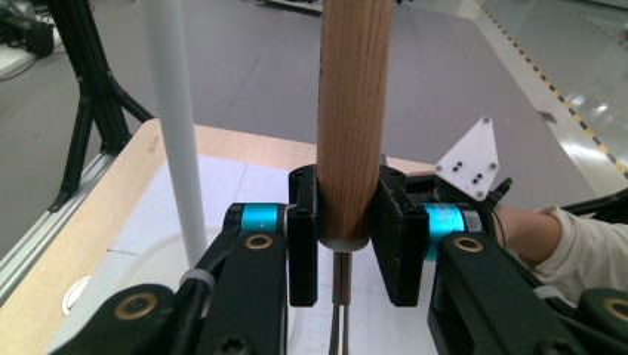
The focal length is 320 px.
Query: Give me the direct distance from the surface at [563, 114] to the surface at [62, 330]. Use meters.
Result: 2.9
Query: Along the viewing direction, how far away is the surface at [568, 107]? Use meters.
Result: 2.4
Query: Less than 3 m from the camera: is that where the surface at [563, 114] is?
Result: Yes
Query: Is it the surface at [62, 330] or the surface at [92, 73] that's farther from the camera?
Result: surface at [92, 73]
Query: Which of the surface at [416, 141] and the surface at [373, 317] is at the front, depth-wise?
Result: surface at [373, 317]
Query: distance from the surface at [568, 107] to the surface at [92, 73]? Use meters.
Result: 3.0
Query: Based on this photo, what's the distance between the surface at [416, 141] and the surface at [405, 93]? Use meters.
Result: 0.5
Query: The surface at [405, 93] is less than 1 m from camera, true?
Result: No
